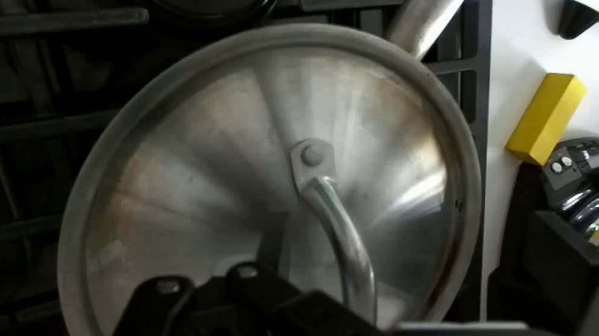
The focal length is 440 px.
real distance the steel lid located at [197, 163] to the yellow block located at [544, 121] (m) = 0.336
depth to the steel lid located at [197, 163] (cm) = 16.8
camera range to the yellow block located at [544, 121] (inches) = 15.5
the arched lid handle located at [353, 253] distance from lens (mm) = 159
